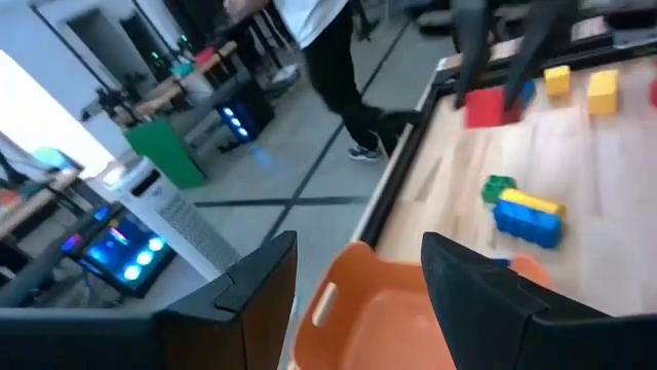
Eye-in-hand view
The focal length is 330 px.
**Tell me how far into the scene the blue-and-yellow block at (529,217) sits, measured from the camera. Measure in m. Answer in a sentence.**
From the viewpoint of this photo, the blue-and-yellow block at (529,217) is 0.35 metres away.

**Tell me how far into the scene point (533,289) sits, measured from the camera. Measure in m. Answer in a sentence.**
From the viewpoint of this photo, point (533,289) is 0.07 metres away.

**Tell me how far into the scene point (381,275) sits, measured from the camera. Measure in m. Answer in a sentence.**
From the viewpoint of this photo, point (381,275) is 0.38 metres away.

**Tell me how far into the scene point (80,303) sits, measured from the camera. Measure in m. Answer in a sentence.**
From the viewpoint of this photo, point (80,303) is 2.45 metres away.

